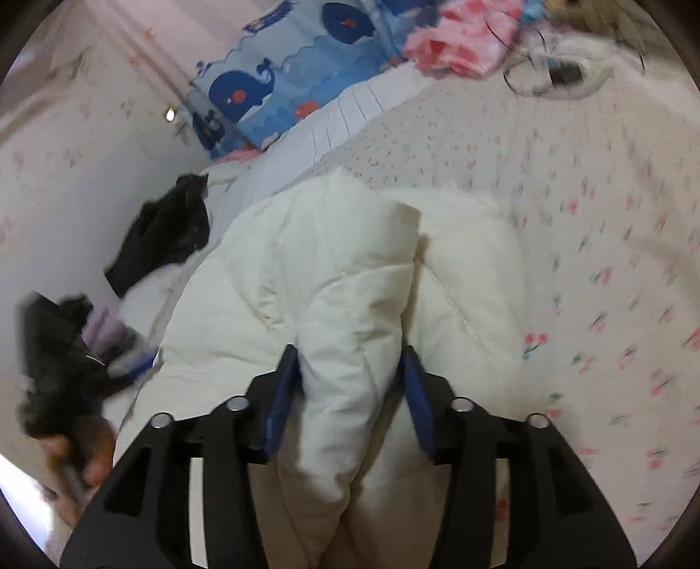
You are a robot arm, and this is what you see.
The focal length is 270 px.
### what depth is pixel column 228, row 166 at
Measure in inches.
I'd estimate 36.3 inches.

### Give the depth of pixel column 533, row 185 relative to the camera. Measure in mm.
Somewhere near 174 millimetres.

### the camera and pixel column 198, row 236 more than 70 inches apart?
No.

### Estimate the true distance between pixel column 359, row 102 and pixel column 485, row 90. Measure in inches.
~14.8 inches

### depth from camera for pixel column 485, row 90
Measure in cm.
Its depth is about 33.4 centimetres.

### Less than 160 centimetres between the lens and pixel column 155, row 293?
Yes.

